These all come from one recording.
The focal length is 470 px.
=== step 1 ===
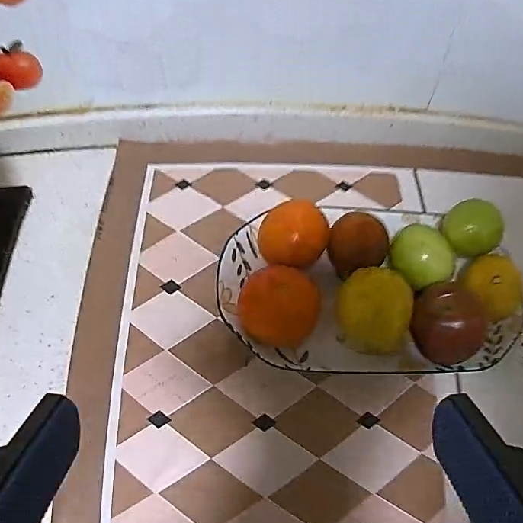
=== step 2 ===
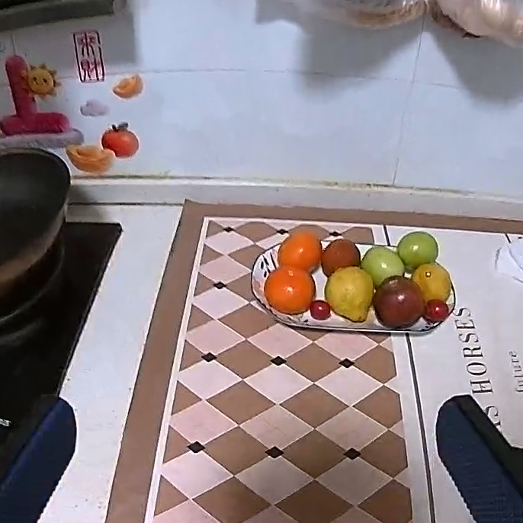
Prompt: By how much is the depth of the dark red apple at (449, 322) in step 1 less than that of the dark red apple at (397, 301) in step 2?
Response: 21.3 cm

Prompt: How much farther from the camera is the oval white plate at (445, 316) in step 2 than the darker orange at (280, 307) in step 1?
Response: 21.0 cm

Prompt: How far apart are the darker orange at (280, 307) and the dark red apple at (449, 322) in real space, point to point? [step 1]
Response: about 12.9 cm

